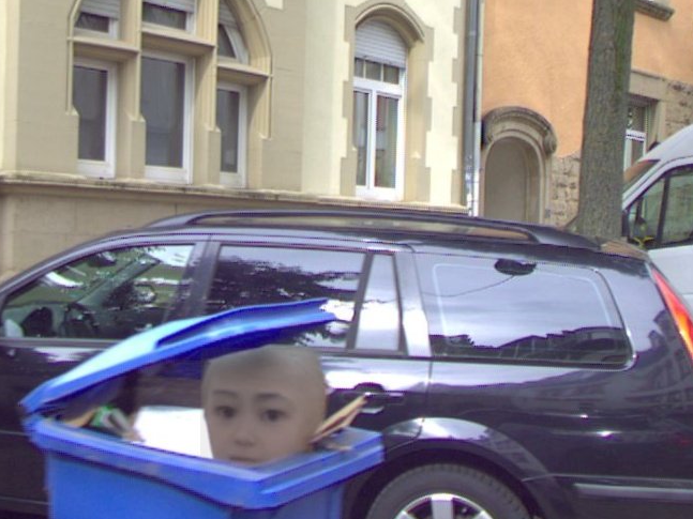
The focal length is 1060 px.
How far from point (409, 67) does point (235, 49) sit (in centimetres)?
330

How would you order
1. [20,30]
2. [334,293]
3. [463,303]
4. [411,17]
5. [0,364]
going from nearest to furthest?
[334,293], [0,364], [463,303], [20,30], [411,17]

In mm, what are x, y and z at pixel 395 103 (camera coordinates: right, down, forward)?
(578, -1906, 13666)

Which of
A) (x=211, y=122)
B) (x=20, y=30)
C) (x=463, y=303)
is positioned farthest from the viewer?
(x=211, y=122)

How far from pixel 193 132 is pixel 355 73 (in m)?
2.99

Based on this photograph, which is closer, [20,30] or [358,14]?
[20,30]

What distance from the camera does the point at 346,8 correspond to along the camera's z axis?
1219cm

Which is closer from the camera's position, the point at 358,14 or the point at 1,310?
the point at 1,310

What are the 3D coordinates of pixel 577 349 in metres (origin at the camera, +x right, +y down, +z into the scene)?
(0.79, 0.30, 3.91)

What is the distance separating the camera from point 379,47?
13.0m

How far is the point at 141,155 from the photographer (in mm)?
11358

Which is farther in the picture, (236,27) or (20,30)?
(236,27)

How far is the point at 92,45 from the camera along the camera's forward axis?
9.19 meters

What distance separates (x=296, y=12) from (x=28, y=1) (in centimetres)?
340

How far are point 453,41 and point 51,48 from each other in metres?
6.49

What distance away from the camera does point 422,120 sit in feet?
44.1

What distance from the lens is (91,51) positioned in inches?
364

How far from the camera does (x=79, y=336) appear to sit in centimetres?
444

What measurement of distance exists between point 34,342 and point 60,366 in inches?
5.7

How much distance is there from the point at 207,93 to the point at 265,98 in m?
0.83

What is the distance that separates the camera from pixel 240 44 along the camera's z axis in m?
11.0

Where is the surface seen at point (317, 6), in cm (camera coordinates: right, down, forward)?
(-35, -268, 1177)

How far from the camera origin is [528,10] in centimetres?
1544
